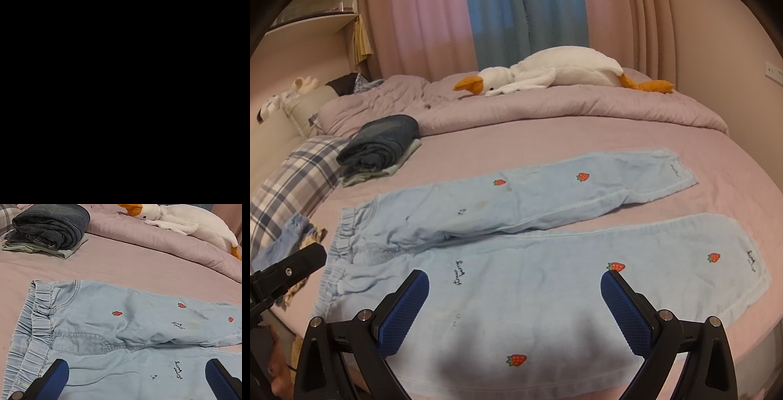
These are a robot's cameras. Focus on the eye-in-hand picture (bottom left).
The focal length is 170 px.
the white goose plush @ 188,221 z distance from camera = 72.4 cm
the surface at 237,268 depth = 64.2 cm
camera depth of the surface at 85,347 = 23.0 cm
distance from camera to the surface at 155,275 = 47.0 cm
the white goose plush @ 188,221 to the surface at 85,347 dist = 78.9 cm
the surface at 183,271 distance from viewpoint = 54.6 cm
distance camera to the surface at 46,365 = 19.1 cm
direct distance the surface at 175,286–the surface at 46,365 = 38.4 cm
